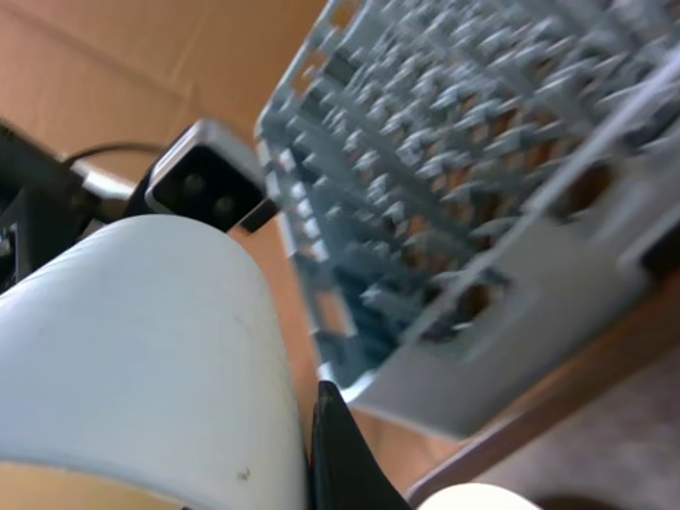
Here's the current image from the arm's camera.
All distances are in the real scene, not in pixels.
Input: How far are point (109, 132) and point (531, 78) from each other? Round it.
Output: 27 inches
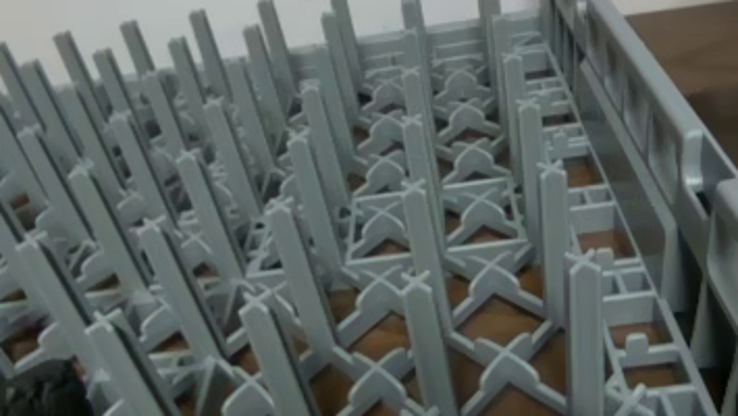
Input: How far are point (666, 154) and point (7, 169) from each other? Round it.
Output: 16 inches
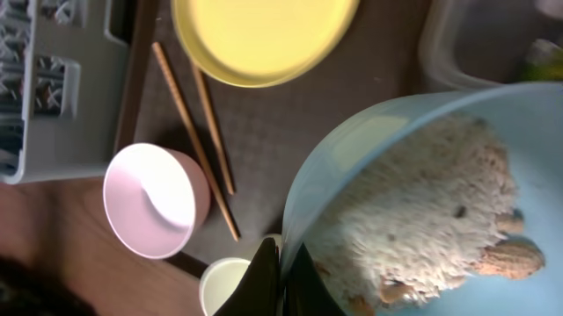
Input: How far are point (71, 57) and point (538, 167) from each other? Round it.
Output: 15 inches
